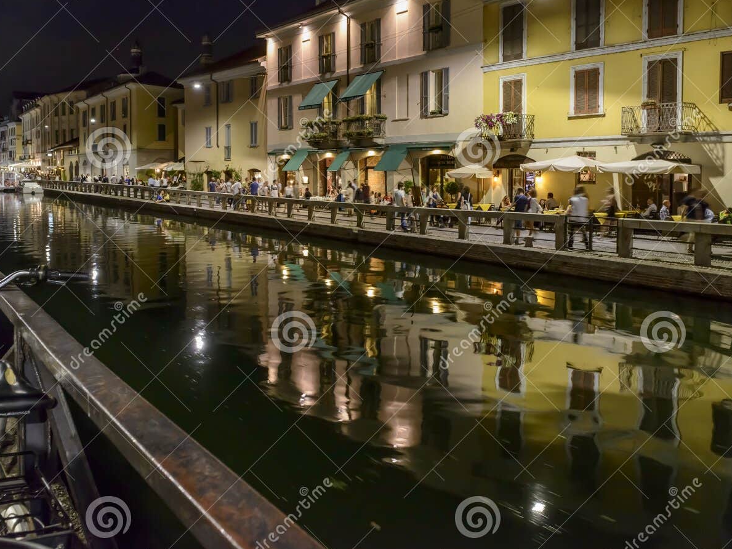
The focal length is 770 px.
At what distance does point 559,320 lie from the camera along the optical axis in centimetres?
1168

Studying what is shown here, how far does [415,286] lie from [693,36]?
1356 centimetres

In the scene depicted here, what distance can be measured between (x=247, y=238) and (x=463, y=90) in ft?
35.7

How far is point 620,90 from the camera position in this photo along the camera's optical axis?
2448cm

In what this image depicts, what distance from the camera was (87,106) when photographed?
74.8 metres

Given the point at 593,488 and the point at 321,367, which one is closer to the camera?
the point at 593,488

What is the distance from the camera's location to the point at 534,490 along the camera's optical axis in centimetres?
563

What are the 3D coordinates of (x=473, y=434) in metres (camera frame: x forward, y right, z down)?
(6.76, 0.94, 1.40)

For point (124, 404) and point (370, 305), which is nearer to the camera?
point (124, 404)

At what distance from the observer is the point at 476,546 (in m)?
4.88

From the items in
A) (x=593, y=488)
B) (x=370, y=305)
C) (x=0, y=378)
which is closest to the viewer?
(x=0, y=378)

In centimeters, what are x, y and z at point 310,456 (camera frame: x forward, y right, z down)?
(636, -45, 149)

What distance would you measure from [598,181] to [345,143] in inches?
577

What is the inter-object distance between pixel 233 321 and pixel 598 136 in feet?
56.7

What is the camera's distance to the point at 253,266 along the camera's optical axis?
18.2 metres

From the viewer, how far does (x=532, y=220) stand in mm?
17692

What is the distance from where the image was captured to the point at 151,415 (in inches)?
96.4

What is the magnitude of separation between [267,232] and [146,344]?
17307 millimetres

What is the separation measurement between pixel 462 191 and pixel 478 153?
1.55 meters

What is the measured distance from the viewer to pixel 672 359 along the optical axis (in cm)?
931

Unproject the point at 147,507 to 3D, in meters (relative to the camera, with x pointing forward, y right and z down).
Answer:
(2.43, -0.68, 0.72)

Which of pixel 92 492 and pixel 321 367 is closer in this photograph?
pixel 92 492

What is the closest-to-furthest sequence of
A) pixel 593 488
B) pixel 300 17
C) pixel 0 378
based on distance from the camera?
pixel 0 378, pixel 593 488, pixel 300 17
